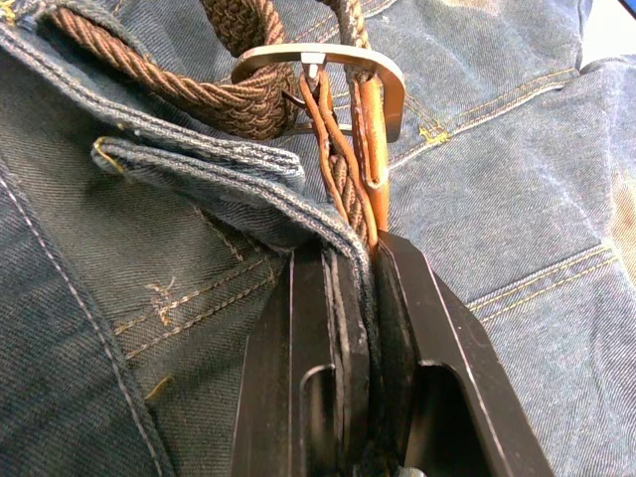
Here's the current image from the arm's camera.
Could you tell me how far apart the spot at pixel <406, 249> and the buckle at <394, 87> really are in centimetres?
4.1

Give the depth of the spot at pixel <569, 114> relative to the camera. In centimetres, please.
17.2

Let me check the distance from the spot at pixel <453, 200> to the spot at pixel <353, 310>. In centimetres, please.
8.9

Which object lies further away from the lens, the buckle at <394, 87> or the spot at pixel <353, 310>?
buckle at <394, 87>

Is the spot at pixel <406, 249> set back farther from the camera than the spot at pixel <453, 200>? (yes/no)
no

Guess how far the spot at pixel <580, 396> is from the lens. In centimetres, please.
11.6

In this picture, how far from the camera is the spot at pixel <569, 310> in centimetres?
12.6

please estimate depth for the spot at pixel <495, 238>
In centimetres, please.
13.3

